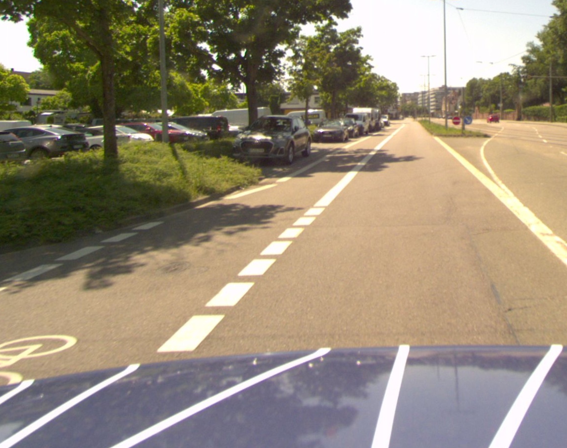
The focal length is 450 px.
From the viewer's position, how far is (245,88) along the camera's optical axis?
2084 centimetres

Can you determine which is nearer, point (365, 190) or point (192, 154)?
point (365, 190)

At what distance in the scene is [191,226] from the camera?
27.0 ft

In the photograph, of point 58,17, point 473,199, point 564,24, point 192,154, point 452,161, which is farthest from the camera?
point 564,24

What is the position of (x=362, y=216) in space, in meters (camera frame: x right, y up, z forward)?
(1.35, 0.09, 7.69)

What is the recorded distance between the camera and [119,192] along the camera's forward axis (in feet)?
30.9

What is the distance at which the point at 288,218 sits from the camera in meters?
8.14

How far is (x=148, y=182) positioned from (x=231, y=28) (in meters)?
11.5

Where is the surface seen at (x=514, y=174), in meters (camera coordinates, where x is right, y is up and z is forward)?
(5.85, 1.09, 10.54)

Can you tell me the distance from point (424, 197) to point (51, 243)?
591 centimetres

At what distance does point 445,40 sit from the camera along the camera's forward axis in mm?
29373

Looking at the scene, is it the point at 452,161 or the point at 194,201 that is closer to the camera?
the point at 194,201

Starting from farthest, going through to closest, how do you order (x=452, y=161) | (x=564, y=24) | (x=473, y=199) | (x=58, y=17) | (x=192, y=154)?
(x=564, y=24) → (x=192, y=154) → (x=452, y=161) → (x=58, y=17) → (x=473, y=199)

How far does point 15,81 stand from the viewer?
3966 centimetres

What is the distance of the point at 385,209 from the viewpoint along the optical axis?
796cm

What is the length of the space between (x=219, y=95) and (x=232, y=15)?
2187 inches

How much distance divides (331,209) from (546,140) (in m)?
18.7

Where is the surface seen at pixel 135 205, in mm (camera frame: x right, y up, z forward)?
(-2403, 403, 8900)

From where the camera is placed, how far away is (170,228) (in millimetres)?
8225

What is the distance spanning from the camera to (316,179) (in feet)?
41.7

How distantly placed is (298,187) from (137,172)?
3.52 meters

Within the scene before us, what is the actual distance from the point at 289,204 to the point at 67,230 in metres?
3.56

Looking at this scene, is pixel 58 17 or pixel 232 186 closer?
pixel 58 17
